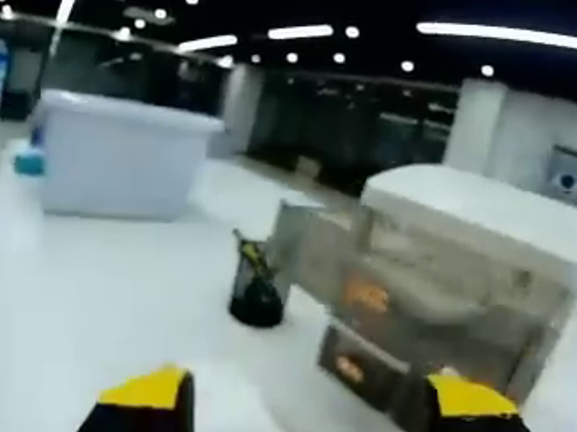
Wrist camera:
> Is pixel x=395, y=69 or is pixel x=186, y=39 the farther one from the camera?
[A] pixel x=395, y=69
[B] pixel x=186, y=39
[B]
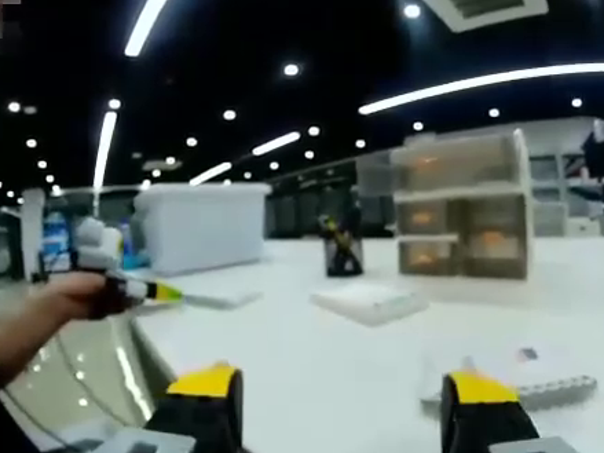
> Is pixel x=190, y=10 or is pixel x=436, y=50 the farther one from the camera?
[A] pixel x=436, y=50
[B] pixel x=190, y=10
[A]
